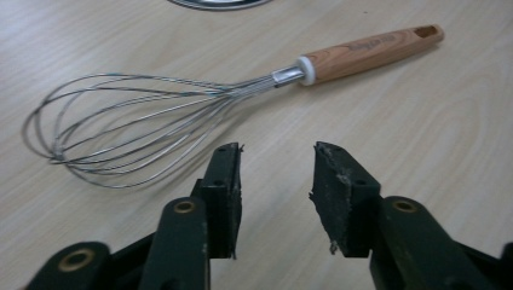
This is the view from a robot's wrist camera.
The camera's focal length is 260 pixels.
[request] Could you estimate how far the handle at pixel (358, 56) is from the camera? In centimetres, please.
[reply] approx. 17.5 cm
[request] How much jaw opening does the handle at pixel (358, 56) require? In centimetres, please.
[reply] approx. 2.0 cm
